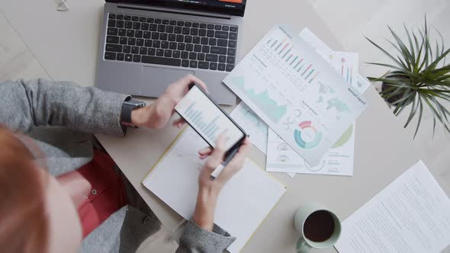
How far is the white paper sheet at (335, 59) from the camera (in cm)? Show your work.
Opposite edges: (305, 27), (368, 87)
True span ≈ 22.9 cm
Span in pixels = √((368 − 305)² + (87 − 27)²) = 87 px
Focal length ≈ 310 px
Distance = focal length × true span / span in pixels = 310 × 22.9 / 87 = 81.6 cm
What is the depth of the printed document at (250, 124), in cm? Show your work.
Opposite edges: (229, 113), (266, 150)
True span ≈ 13.0 cm
Span in pixels = √((266 − 229)² + (150 − 113)²) = 52 px
Distance = focal length × true span / span in pixels = 310 × 13.0 / 52 = 77.5 cm
